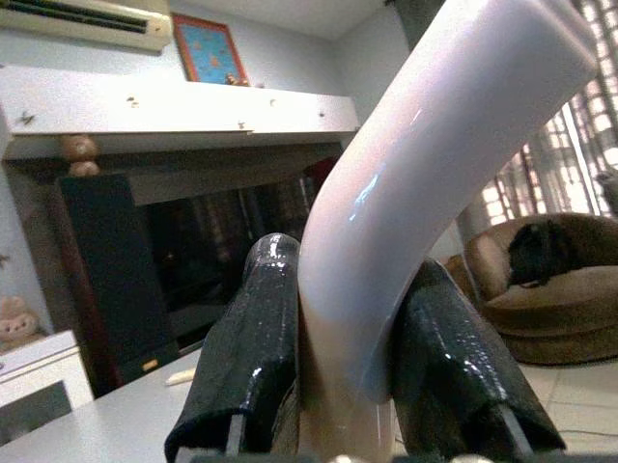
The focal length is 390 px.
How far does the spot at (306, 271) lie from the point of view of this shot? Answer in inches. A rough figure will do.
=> It's 3 inches away.
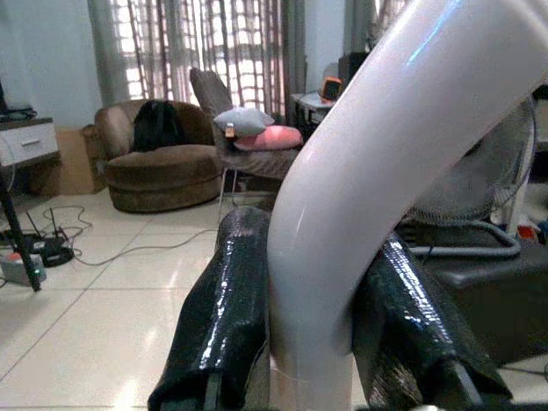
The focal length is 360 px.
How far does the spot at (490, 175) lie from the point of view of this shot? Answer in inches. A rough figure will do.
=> It's 34 inches away.
